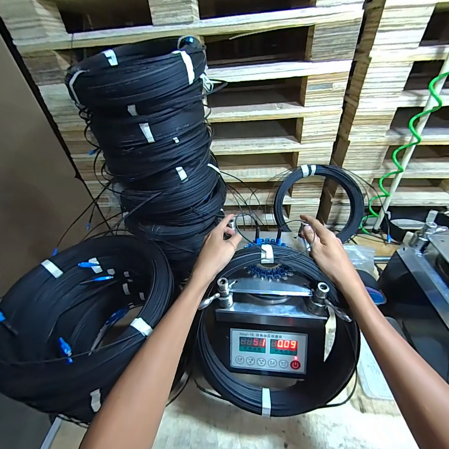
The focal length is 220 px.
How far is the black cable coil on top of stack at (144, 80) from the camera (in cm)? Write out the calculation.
Edges: (68, 93), (206, 65)
True size: about 35.1 cm
Apparent size = sqrt((206 - 68)^2 + (93 - 65)^2) = 141 px
Distance = focal length * true size / apparent size = 220 * 35.1 / 141 = 54.8 cm
